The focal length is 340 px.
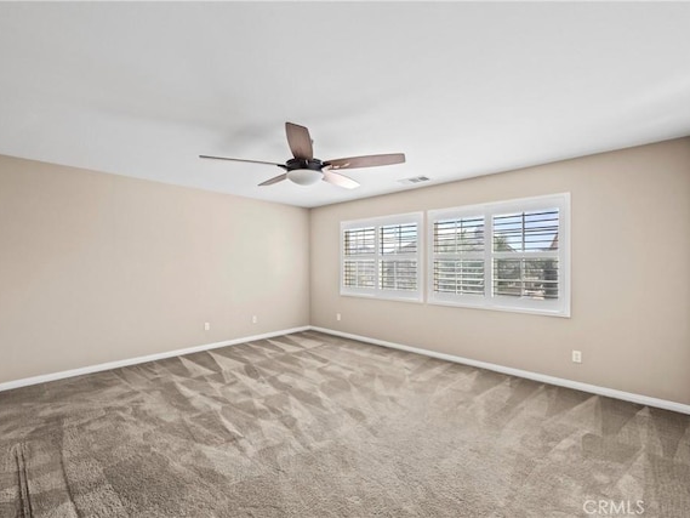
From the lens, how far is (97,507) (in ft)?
6.08

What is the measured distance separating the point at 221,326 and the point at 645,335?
5.31m

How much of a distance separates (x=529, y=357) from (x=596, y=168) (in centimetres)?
220

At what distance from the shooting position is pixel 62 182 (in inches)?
154

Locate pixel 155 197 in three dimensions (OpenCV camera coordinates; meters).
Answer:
(-2.67, -0.87, 4.69)

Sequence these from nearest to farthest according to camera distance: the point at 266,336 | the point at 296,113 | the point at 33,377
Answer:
the point at 296,113
the point at 33,377
the point at 266,336

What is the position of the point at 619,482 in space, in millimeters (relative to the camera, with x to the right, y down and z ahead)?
(1699, 1389, 2195)

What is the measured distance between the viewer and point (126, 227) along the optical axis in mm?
4422

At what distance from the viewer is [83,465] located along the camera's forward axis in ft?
7.32

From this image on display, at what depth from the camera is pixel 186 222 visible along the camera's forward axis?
16.4 ft

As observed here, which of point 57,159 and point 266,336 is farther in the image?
point 266,336

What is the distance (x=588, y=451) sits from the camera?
8.31 ft

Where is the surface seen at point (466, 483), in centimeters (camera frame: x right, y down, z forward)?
(75, 140, 216)

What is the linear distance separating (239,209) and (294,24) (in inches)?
169

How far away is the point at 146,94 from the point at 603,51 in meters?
2.80

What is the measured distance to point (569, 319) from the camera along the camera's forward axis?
151 inches

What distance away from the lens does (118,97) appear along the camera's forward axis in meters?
2.33

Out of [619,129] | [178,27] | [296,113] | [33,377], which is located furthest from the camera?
[33,377]

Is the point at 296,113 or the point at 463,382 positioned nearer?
the point at 296,113

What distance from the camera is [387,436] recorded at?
2.72 meters

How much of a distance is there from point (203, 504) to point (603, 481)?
96.0 inches

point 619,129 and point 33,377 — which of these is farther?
point 33,377

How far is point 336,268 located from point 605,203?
4047mm
